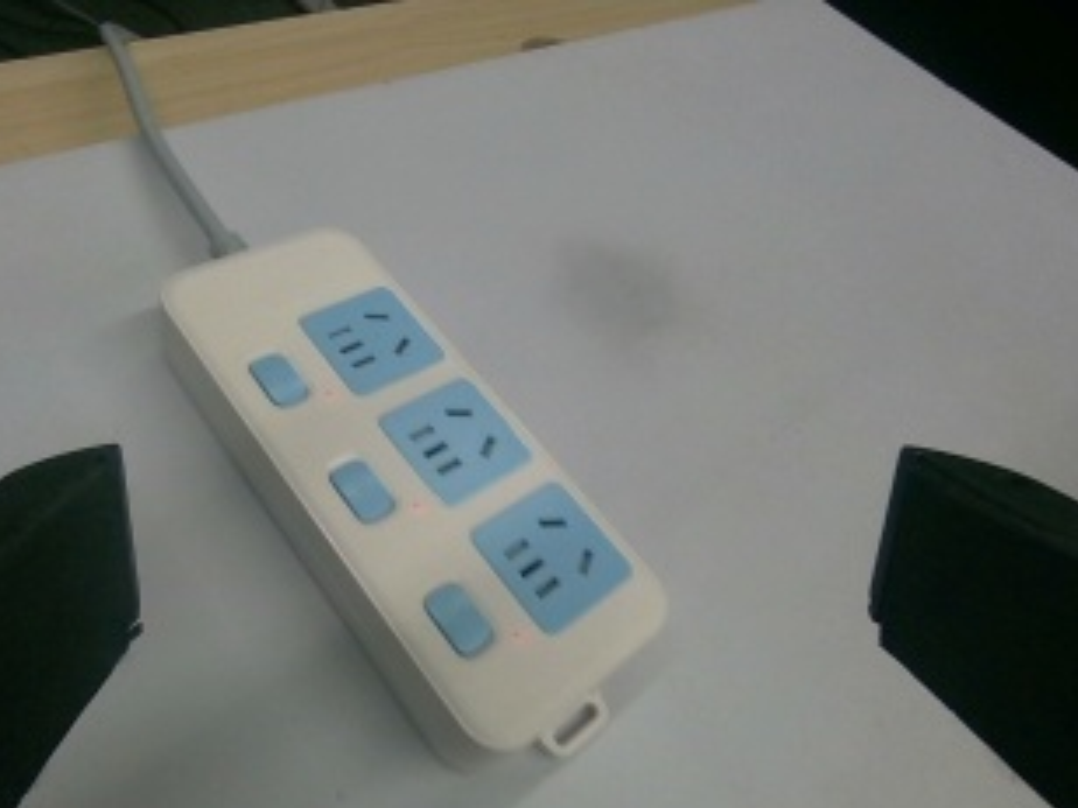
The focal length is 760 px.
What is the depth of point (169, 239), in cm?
27.5
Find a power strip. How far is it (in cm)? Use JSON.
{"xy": [491, 592], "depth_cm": 19.2}
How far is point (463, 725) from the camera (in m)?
0.173
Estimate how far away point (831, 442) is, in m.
0.295
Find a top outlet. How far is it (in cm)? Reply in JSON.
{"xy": [376, 341], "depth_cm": 23.1}
